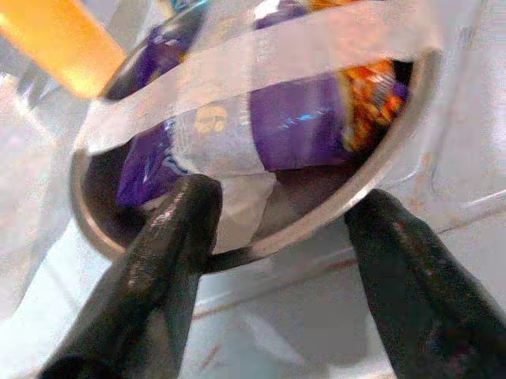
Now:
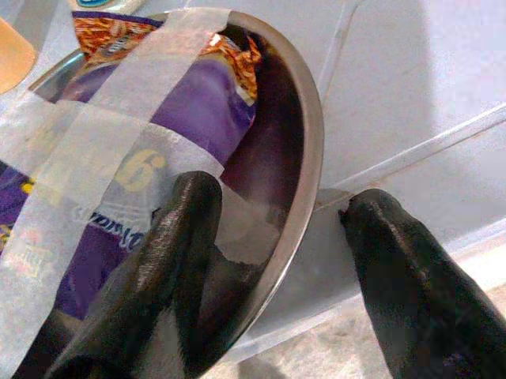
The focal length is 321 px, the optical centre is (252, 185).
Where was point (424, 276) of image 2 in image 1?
on the gripper
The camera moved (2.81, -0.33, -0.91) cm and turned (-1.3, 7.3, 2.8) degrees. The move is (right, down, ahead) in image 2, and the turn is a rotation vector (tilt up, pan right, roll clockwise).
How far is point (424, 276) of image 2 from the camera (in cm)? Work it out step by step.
In image 1: it moves with the camera, so can't triangulate
Depth by eye ≈ 6.3 cm
